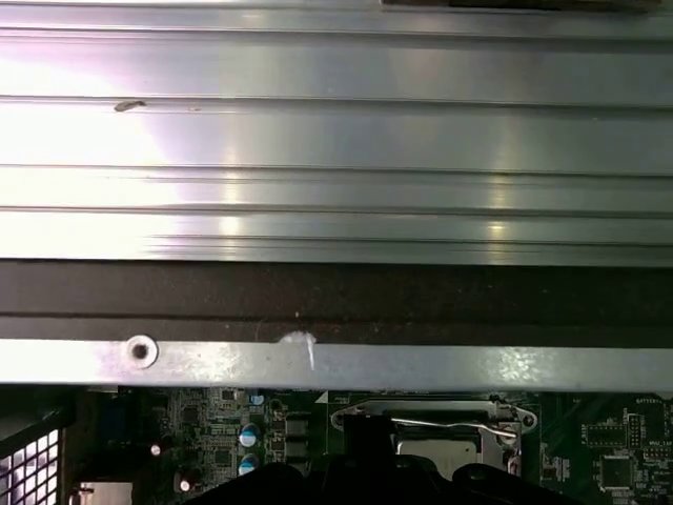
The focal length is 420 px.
Q: I need to know if the spot at pixel (519, 396) is closer than 30 centimetres to the camera. True or false?
A: True.
Q: How far is it from the spot at pixel (281, 142) over to the spot at pixel (569, 364)? Tell me briefly.
A: Looks like 20.5 centimetres.
Q: Does the spot at pixel (281, 142) appear deeper in the image than the spot at pixel (569, 364)? True or false?
A: True.
Q: Who's farther from the camera here, the spot at pixel (643, 275) or the spot at pixel (114, 475)? Answer in a sentence.
A: The more distant is the spot at pixel (114, 475).
Q: The spot at pixel (463, 33) is how far from the camera? Tell me briefly.
A: About 23.2 centimetres.
Q: Looking at this photo, what's the depth of the spot at pixel (650, 176)? Tell me briefly.
A: About 23.5 centimetres.
